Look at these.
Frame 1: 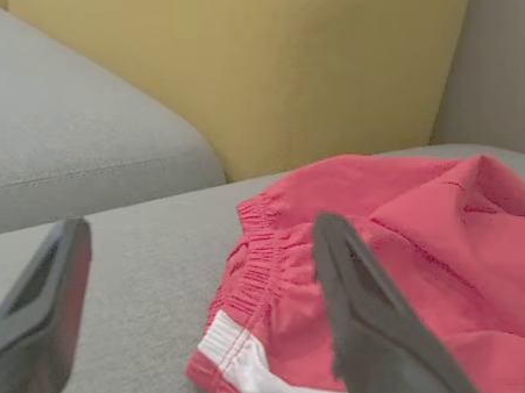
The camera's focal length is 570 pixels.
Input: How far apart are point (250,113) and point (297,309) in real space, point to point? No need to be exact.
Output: 46 cm
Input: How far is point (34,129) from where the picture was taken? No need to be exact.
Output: 59 cm
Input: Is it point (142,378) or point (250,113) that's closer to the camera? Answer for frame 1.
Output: Point (142,378)
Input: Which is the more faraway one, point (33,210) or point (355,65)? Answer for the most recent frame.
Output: Point (355,65)
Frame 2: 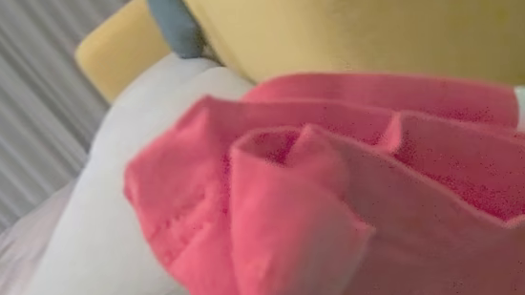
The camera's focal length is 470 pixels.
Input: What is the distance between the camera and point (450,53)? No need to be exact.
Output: 43 cm
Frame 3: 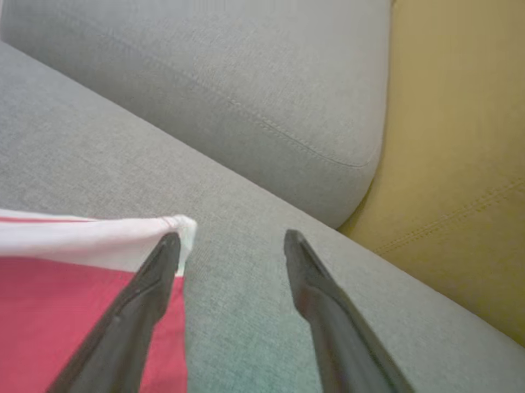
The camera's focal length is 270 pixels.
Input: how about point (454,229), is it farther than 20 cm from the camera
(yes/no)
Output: Yes
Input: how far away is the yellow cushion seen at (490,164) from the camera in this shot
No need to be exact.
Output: 27 cm
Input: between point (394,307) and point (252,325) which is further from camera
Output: Point (394,307)
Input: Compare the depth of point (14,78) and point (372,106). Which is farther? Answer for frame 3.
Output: Point (372,106)
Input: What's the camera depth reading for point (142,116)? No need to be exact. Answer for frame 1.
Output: 70 cm
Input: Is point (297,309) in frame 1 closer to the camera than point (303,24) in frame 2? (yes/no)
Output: Yes
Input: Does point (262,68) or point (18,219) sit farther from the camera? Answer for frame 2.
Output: Point (18,219)
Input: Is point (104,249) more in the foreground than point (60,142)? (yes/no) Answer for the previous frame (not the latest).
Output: Yes
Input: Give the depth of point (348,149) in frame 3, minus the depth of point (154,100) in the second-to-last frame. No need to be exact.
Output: -115 cm
